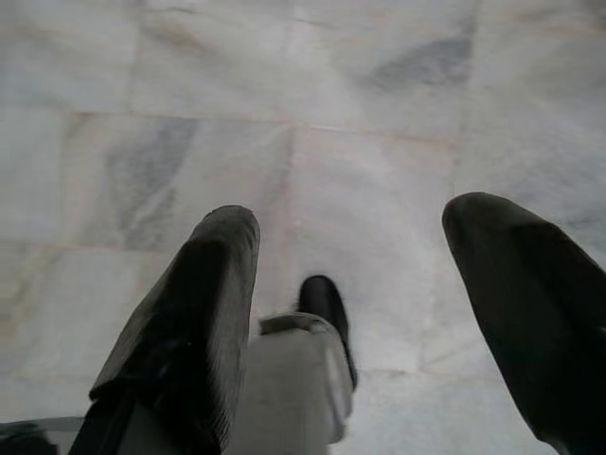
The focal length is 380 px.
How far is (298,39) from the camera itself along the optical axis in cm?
66.9

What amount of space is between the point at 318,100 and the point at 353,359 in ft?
1.42

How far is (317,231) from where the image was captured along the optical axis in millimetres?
628

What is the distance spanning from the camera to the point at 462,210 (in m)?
0.09

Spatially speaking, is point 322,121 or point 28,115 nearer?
point 322,121

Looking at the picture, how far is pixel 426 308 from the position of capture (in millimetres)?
601

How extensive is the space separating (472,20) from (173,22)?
0.55m

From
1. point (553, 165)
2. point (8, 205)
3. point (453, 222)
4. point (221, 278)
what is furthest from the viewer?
point (8, 205)

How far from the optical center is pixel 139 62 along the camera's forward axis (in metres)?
0.74

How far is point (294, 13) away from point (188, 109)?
0.835 ft

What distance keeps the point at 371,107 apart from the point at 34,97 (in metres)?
0.72

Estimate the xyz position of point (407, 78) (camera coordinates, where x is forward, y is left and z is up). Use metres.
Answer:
(0.643, -0.176, 0.241)

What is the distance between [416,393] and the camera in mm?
591

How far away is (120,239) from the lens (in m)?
0.67

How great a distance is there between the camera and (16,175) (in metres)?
0.76

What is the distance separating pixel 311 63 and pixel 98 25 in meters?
0.49

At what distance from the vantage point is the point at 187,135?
675 mm

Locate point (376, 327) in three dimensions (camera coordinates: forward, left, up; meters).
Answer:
(0.605, -0.115, -0.171)

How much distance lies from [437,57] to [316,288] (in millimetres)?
438

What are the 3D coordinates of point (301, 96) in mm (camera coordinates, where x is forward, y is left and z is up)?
(657, 4, 214)

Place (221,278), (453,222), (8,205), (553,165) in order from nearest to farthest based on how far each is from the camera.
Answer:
1. (221,278)
2. (453,222)
3. (553,165)
4. (8,205)

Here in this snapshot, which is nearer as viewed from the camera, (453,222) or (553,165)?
(453,222)
